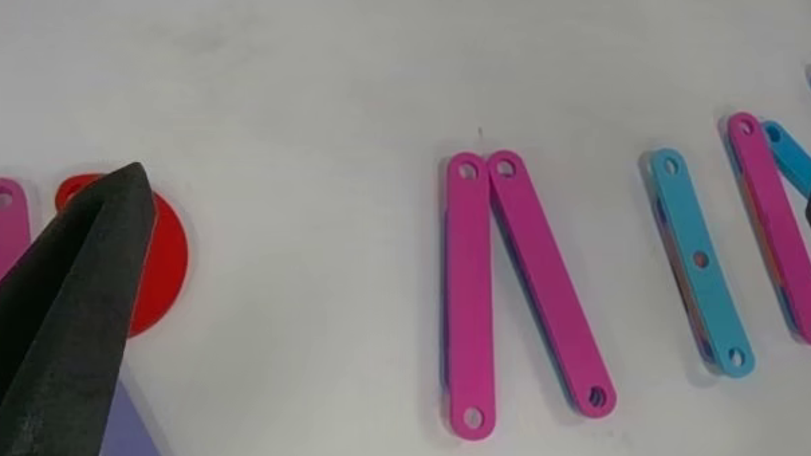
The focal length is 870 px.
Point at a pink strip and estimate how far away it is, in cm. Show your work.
Pixel: (558, 309)
Opposite edges: (496, 153), (600, 416)
Apparent size = sqrt((600 - 496)^2 + (416 - 153)^2) = 283 px
True size ≈ 12.9 cm
Distance from the camera = focal length * true size / apparent size = 870 * 12.9 / 283 = 39.7 cm
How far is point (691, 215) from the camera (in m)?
0.432
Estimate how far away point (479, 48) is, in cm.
43.8
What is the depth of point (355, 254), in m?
0.379
